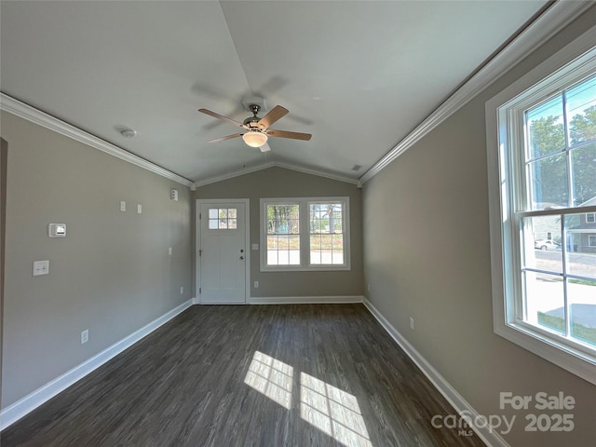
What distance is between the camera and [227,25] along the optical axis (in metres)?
1.61

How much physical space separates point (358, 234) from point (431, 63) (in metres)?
3.51

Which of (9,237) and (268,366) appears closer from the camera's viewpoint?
(9,237)

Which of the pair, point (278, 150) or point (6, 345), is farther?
point (278, 150)

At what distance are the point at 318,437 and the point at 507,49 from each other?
271 centimetres

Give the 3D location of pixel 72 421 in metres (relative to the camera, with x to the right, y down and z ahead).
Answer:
(-1.75, 1.53, 1.86)

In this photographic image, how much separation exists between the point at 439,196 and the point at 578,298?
116cm

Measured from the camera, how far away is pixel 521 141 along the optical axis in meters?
1.45

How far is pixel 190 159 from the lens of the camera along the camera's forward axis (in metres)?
3.79

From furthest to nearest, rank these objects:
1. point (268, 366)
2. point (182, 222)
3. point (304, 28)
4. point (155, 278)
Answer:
point (182, 222) > point (155, 278) > point (268, 366) > point (304, 28)

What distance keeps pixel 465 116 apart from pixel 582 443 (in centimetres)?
194

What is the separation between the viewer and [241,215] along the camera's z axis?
16.1 feet

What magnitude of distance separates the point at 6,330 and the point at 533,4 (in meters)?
3.88

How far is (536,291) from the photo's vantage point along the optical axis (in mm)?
1396

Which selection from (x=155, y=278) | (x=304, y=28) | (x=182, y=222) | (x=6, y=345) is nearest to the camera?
(x=304, y=28)

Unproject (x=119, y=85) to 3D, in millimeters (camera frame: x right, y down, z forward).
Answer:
(-1454, -1128, 1959)

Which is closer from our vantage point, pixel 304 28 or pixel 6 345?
pixel 304 28

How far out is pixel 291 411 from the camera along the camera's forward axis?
1927mm

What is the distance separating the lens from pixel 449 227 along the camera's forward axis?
6.62 feet

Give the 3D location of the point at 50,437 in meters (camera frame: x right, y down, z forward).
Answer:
(-1.77, 1.53, 1.72)

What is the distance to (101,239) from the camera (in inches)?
108

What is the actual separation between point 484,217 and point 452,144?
0.69m

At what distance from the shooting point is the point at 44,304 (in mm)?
2102
